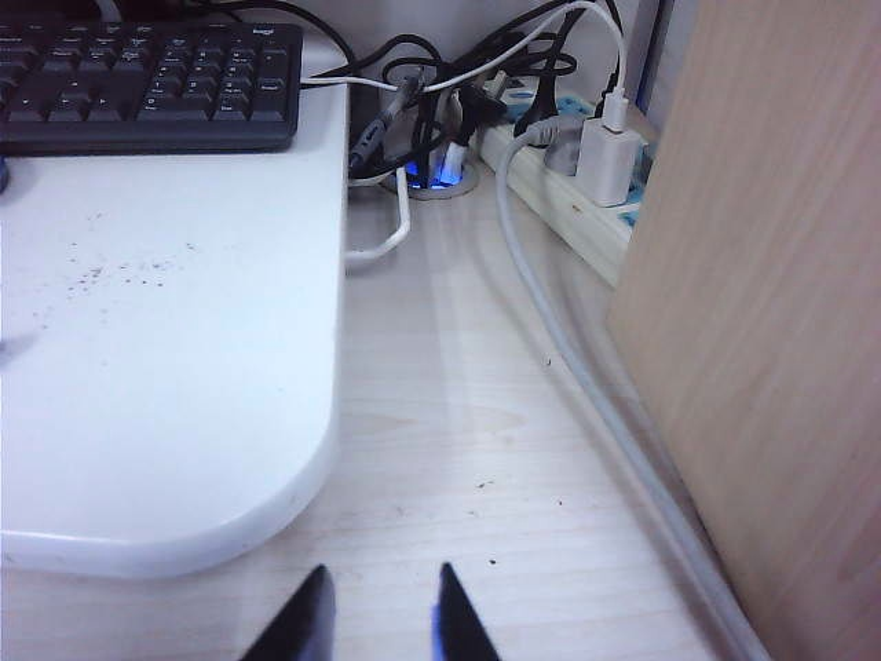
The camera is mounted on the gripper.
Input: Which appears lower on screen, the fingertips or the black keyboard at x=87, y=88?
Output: the fingertips
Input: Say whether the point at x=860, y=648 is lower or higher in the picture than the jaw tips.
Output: lower
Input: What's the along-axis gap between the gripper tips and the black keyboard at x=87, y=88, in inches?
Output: 11.6
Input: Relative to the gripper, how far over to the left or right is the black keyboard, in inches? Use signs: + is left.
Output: 7.7
